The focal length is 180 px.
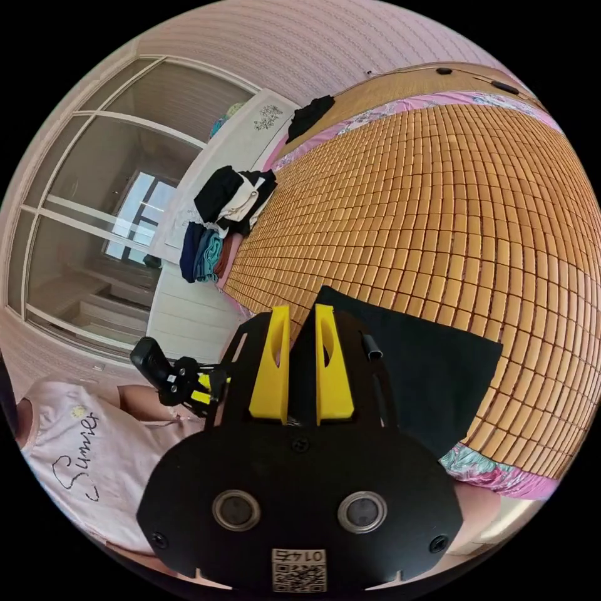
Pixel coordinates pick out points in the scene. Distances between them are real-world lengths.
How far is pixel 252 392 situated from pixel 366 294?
11.15 inches

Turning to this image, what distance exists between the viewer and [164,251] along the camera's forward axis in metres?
1.045

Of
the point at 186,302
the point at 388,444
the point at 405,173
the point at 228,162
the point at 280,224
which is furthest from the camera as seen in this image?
the point at 186,302

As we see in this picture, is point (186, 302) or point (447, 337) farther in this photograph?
point (186, 302)

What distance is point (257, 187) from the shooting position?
2.330 ft

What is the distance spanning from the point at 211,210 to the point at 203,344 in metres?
1.333

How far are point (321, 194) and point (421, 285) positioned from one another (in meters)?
0.450

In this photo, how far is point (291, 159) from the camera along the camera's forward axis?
0.855 metres

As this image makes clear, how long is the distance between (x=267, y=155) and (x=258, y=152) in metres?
0.082

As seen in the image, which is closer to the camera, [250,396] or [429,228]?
[250,396]

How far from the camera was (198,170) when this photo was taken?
3.095 ft

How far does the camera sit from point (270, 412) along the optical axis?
5.8cm

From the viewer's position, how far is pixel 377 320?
27.1 centimetres

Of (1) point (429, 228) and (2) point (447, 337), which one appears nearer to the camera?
(2) point (447, 337)

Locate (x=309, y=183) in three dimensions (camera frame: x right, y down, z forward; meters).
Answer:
(0.030, -0.474, 0.577)

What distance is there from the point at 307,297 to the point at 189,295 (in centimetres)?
139.6

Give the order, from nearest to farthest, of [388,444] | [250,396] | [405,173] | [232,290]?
1. [388,444]
2. [250,396]
3. [405,173]
4. [232,290]

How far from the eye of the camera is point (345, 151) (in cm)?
47.9

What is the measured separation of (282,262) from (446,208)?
1.515 ft

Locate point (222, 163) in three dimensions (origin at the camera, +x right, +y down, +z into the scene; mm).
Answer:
(-615, -1114, 1009)

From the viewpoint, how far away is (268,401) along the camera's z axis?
0.203 ft

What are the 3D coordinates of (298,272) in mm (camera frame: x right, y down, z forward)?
(-8, -95, 474)

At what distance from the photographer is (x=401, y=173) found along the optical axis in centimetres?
30.0
